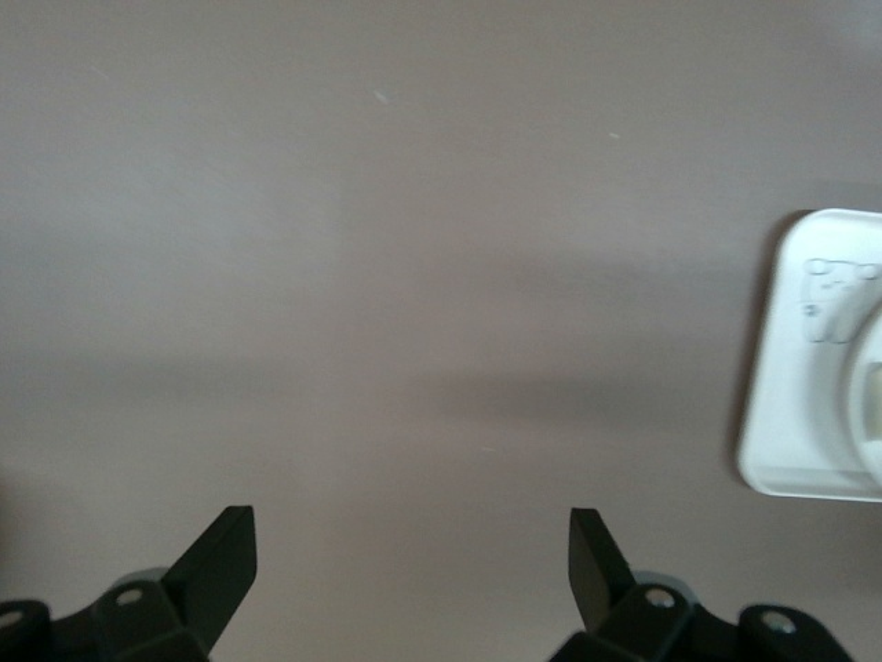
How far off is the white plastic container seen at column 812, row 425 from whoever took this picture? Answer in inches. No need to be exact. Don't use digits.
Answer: Sixteen inches
